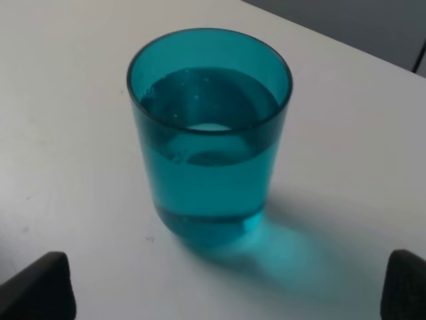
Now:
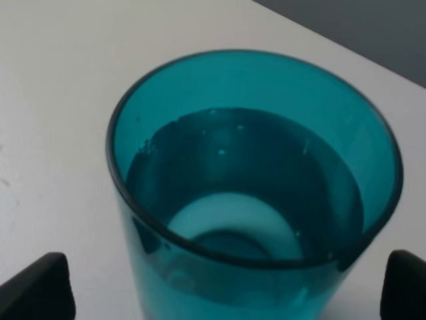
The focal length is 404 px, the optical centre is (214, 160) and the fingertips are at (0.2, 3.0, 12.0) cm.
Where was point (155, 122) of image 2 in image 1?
[151, 78]
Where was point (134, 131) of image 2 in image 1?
[140, 83]
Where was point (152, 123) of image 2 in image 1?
[149, 78]
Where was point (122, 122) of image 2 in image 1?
[133, 76]
